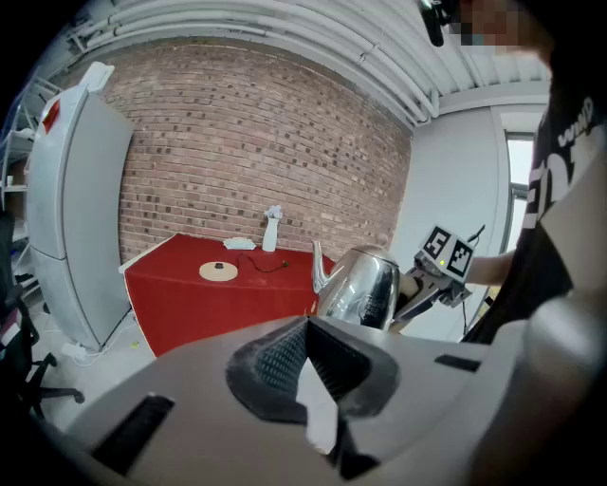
how far is it the kettle at [362, 284] to the white bottle at [271, 232]
A: 181.0 centimetres B: 42.4 centimetres C: 20.5 centimetres D: 87.6 centimetres
Answer:
D: 87.6 centimetres
How far apart are the spot at [367, 275] and the spot at [413, 147] in real space, point to point?
A: 223.5 centimetres B: 153.4 centimetres
Answer:
A: 223.5 centimetres
Depth to the spot at [229, 311], please.
A: 73.7 centimetres B: 22.0 centimetres C: 49.3 centimetres D: 32.9 centimetres
Answer:
C: 49.3 centimetres
Say the depth of the kettle at [362, 284].
A: 68.7 centimetres B: 20.3 centimetres C: 37.4 centimetres D: 11.0 centimetres
Answer:
B: 20.3 centimetres
What's the distance from my viewpoint to the white bottle at [271, 232]?
A: 100.5 centimetres B: 70.2 centimetres
Answer:
A: 100.5 centimetres
So how far away from us is the spot at [198, 263] in this picture?
A: 188.7 centimetres B: 342.6 centimetres C: 104.0 centimetres D: 57.3 centimetres
Answer:
D: 57.3 centimetres
Give the depth of the spot at [215, 259] relative to the camera.
A: 10.2 centimetres B: 35.5 centimetres C: 66.0 centimetres D: 19.1 centimetres
Answer:
C: 66.0 centimetres
Determine the distance from the spot at [335, 168] to the spot at [229, 311].
A: 126.6 centimetres B: 243.9 centimetres
Answer:
A: 126.6 centimetres
